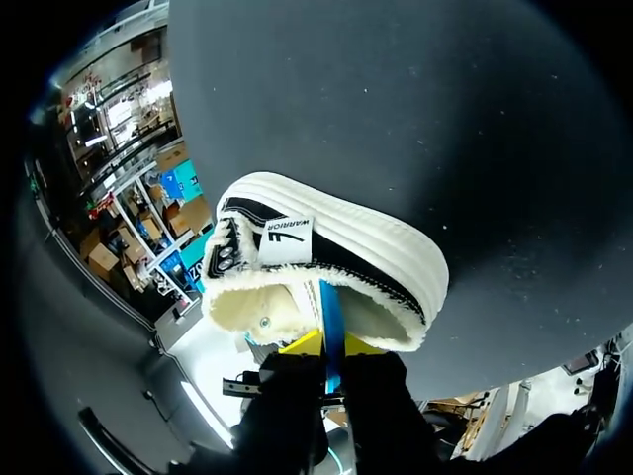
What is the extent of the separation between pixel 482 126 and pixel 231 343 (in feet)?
13.014

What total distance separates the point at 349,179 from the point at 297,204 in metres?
0.043

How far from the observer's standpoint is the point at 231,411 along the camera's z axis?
236.5 cm

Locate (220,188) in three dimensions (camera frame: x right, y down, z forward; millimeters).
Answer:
(-200, -116, 328)

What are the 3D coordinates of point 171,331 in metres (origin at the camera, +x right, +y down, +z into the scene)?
(-2.846, 1.413, 2.740)

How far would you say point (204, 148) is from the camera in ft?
0.908

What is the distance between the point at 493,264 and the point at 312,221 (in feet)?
0.377

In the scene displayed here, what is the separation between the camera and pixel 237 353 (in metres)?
3.092

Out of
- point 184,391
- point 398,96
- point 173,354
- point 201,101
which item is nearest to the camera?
point 398,96

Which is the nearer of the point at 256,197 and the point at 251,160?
the point at 256,197

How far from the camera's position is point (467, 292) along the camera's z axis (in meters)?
0.113

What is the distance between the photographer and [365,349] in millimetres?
90

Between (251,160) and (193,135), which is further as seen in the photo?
(193,135)

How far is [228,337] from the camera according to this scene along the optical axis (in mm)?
3223

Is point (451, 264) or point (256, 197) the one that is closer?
point (451, 264)

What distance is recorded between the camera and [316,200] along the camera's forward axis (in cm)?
14.8

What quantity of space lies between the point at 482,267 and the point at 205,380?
13.232ft

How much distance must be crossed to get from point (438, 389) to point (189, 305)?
3.829m

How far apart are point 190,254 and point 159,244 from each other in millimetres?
2478

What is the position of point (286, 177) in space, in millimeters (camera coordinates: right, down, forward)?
(-38, -66, 172)

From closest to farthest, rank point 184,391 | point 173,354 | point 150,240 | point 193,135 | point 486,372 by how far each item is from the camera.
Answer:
point 486,372, point 193,135, point 150,240, point 184,391, point 173,354

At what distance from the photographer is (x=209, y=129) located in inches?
8.67

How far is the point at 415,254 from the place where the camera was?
0.105 metres
